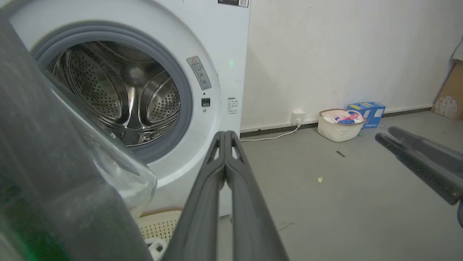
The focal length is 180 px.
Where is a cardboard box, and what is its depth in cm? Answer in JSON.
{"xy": [370, 109], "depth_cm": 129.2}
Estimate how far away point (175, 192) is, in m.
0.526
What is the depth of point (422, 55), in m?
1.323
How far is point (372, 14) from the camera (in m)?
1.044
